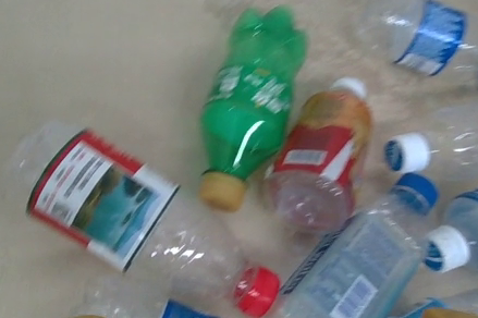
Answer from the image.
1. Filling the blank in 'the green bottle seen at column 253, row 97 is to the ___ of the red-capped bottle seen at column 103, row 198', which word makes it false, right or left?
Left.
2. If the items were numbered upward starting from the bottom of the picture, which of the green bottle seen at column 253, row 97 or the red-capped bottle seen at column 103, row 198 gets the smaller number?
The red-capped bottle.
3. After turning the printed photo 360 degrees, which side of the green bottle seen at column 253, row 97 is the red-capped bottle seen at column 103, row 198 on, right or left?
Left.
